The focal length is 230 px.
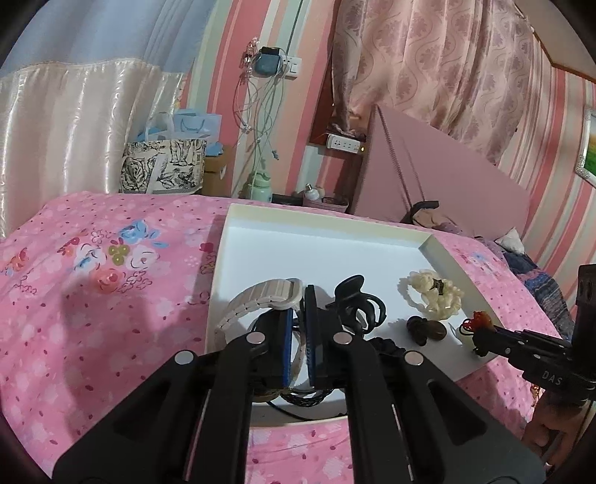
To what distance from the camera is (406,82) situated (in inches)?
31.28

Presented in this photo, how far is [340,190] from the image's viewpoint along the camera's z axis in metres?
1.074

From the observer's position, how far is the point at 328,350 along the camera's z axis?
75mm

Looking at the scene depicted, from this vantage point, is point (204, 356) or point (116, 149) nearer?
point (204, 356)

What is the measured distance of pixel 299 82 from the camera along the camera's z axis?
76.8cm

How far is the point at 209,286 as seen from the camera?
20.1 cm

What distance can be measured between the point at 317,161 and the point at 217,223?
0.791m

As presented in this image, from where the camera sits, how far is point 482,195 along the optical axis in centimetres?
111.2

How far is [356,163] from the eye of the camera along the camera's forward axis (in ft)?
3.147

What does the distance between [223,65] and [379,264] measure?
900 mm

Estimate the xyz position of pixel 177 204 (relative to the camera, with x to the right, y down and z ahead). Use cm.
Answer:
(-16.9, -4.7, 28.8)

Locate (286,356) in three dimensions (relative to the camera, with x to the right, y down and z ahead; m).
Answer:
(-0.004, 0.042, 0.074)

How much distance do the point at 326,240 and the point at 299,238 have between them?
0.123 ft

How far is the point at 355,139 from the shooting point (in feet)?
3.010

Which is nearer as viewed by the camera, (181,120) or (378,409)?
(378,409)

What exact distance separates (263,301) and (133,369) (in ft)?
0.398

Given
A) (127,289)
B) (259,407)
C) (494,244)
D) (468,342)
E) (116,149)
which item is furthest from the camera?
(494,244)
